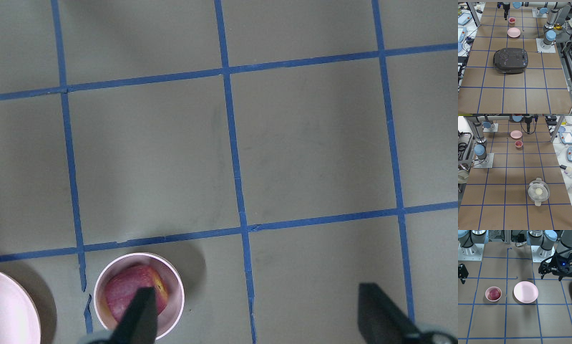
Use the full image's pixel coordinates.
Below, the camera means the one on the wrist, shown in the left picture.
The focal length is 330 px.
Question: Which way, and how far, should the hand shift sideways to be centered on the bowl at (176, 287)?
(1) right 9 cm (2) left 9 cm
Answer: 2

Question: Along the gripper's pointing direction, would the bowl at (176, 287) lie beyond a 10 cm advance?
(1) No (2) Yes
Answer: 2

